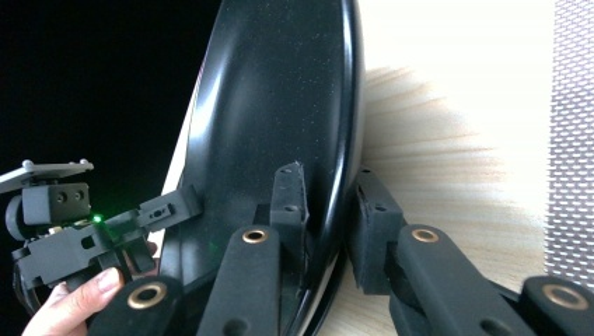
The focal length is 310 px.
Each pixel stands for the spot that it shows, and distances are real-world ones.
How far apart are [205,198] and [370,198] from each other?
175mm

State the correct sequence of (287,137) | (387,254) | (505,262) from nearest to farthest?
(387,254) < (505,262) < (287,137)

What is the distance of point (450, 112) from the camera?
0.132 metres

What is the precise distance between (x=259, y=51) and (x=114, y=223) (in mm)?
151

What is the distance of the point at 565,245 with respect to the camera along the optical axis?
9.0 cm

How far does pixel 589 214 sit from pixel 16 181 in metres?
0.317

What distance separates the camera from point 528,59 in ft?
0.373

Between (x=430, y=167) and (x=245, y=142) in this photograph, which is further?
(x=245, y=142)

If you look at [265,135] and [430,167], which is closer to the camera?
[430,167]

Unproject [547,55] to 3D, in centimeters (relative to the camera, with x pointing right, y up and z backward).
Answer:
(9.1, 4.1, -10.9)

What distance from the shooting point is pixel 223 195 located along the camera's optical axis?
0.691 feet

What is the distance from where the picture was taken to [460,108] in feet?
0.423

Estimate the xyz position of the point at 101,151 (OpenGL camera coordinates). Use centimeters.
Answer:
(-39.0, 3.2, -60.6)

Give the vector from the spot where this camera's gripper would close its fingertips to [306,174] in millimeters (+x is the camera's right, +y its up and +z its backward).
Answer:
(-5, 4, -11)

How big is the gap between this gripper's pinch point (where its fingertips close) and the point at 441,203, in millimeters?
52

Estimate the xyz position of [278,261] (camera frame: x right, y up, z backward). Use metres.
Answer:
(-0.004, -0.019, -0.062)

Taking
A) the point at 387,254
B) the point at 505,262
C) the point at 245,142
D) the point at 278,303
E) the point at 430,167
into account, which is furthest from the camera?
the point at 245,142

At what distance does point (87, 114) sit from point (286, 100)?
0.582 m

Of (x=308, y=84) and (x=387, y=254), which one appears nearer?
(x=387, y=254)

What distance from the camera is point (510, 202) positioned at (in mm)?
104

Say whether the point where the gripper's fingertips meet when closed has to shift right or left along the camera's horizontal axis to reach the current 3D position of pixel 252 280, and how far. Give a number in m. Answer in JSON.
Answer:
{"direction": "left", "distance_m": 0.017}

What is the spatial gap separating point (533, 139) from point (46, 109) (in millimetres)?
711

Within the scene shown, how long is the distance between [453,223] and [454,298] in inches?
2.92

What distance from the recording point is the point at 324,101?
122mm

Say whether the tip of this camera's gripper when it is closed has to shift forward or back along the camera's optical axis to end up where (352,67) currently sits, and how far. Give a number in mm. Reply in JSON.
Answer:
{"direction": "back", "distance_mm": 31}

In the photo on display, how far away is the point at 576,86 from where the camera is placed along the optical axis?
100mm

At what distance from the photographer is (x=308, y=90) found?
0.142m
